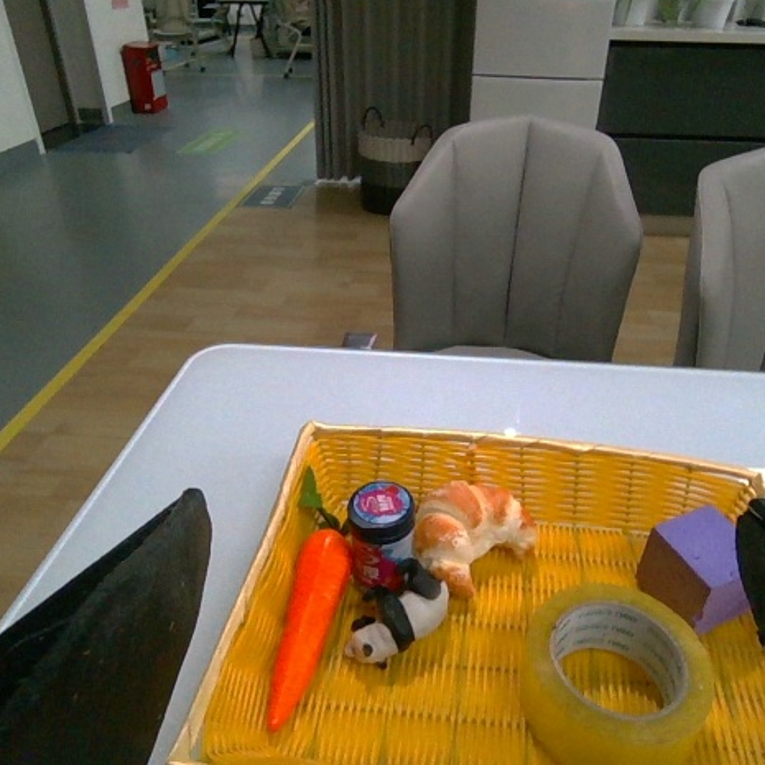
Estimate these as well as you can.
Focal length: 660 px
Prompt: Dragging the tape at <622, 621> to the right in the image: toward the centre or away from the centre? Answer in JSON.
Response: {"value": "away from the centre"}

Prompt: Relative to the tape at <622, 621>, does the gripper go toward or away from it when sliding slightly left in the camera's view? Answer in JSON.
Response: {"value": "away from"}

